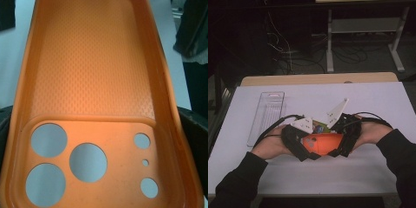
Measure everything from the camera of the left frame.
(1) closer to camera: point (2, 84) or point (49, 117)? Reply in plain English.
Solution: Between point (49, 117) and point (2, 84), the nearer to the camera turns out to be point (49, 117).
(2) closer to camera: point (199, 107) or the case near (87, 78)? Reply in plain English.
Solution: Between the case near (87, 78) and point (199, 107), the nearer to the camera turns out to be the case near (87, 78).
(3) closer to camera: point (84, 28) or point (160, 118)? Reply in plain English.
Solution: Between point (160, 118) and point (84, 28), the nearer to the camera turns out to be point (160, 118).
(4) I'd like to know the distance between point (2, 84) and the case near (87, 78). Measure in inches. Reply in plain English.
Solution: As the crow flies, point (2, 84) to the case near (87, 78) is 5.6 inches.
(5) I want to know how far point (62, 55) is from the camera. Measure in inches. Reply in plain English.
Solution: Measured from the camera, point (62, 55) is 3.9 inches away.
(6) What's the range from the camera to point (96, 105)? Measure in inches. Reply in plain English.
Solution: Relative to the camera, point (96, 105) sits at a depth of 3.5 inches.
